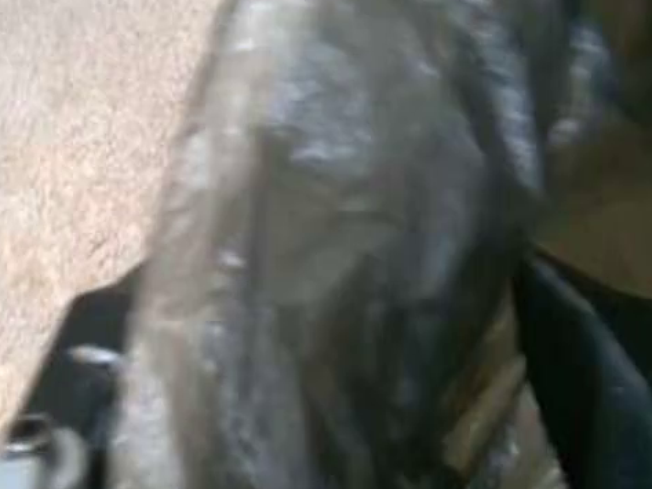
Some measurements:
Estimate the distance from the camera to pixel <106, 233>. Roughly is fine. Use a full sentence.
Relative to the camera, pixel <106, 233> sits at a depth of 35 cm.
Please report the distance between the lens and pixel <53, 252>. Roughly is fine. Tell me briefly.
The camera depth at pixel <53, 252> is 35 cm.
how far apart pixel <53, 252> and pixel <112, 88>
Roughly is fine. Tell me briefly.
Between pixel <53, 252> and pixel <112, 88>, the distance is 8 cm.
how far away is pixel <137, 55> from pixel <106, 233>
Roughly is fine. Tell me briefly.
Between pixel <106, 233> and pixel <137, 55>, the distance is 9 cm.
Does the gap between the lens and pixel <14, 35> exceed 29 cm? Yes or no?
yes
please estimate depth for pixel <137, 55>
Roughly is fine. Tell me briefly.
Looking through the camera, pixel <137, 55> is about 40 cm away.
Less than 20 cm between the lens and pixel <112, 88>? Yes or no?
no
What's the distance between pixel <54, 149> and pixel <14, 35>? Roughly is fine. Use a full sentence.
Pixel <14, 35> lies at a distance from pixel <54, 149> of about 7 cm.
